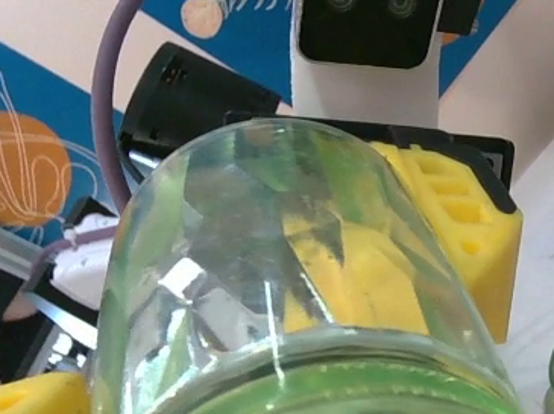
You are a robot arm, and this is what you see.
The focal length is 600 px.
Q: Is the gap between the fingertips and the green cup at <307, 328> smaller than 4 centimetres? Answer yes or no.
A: yes
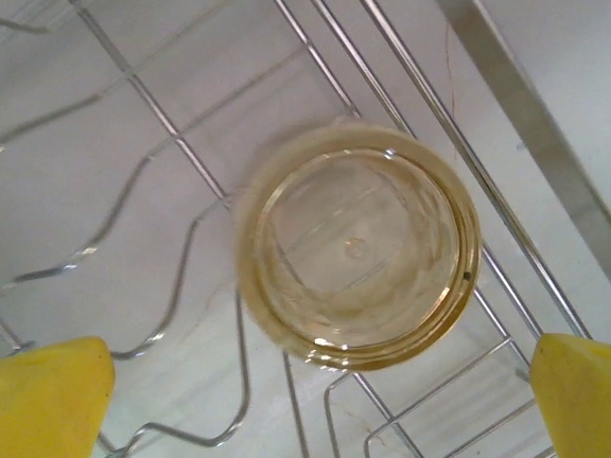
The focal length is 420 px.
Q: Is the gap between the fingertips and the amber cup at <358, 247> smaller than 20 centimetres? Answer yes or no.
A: yes
